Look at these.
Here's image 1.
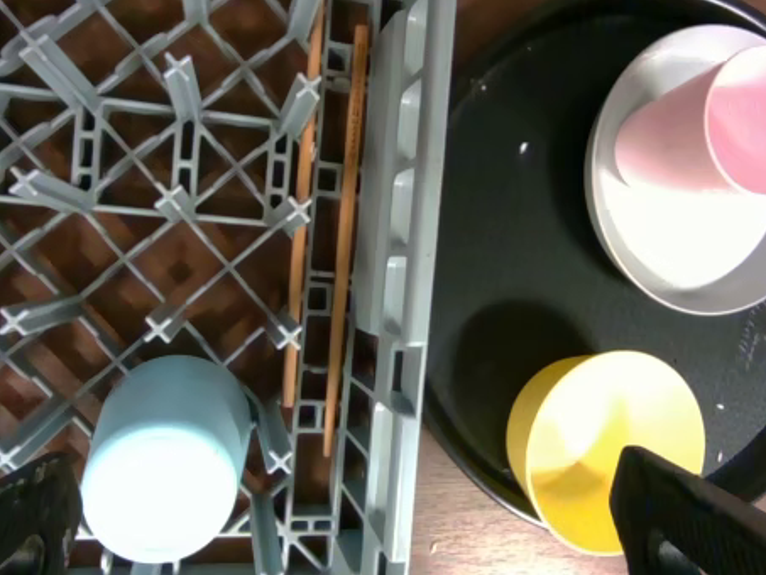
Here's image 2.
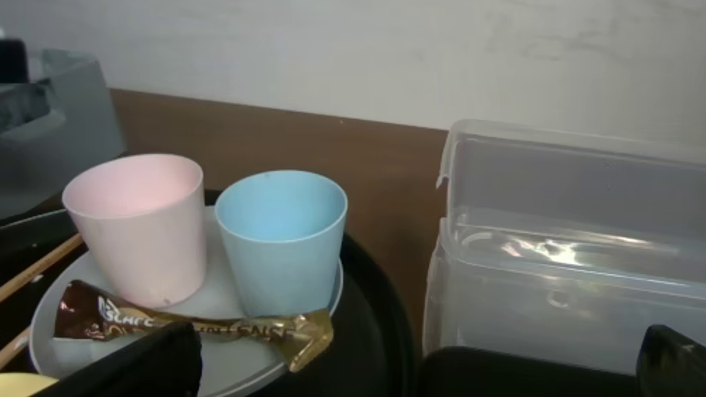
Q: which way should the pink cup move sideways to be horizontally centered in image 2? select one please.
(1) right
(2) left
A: (1)
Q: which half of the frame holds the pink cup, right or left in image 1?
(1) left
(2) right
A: (2)
